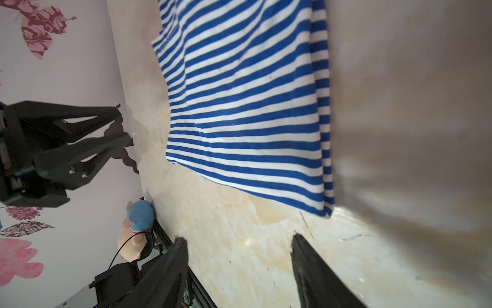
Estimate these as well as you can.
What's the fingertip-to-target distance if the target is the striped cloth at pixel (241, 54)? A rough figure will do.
0.12 m.
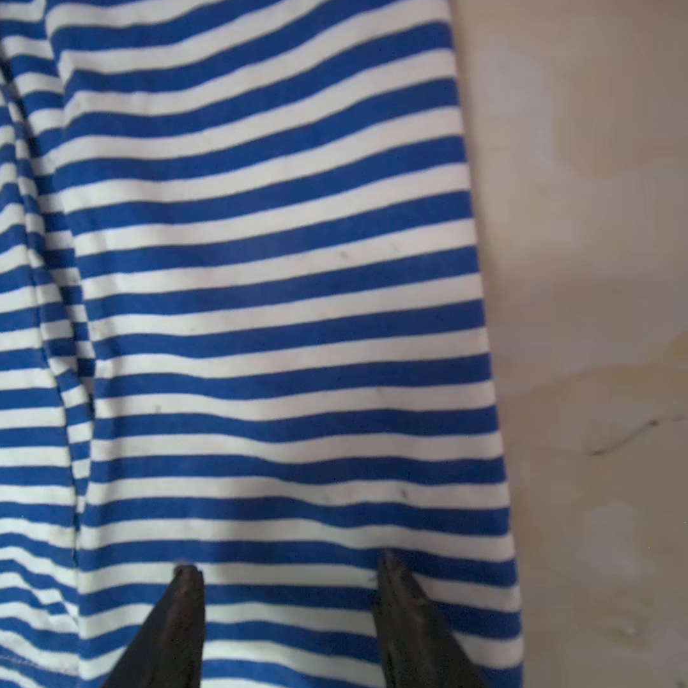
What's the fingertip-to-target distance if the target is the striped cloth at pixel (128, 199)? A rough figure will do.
0.09 m.
